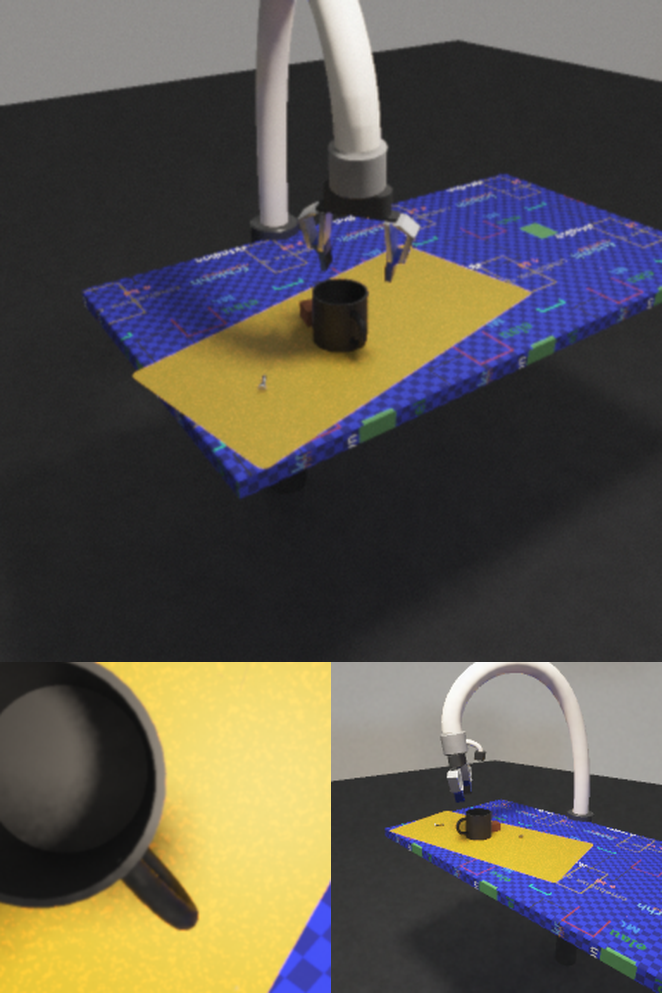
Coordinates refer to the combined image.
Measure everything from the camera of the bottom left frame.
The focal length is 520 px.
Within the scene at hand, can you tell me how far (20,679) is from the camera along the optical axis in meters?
0.181

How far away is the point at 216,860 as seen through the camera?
236 millimetres

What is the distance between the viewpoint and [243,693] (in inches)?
8.89

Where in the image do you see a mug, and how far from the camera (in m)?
(43, 783), 0.221 m

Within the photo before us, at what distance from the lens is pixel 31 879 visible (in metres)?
0.177

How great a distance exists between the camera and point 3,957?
0.236 m

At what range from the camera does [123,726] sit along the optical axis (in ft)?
0.721

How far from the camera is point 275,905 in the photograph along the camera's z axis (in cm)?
24.2

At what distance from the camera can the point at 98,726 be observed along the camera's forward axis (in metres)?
0.219
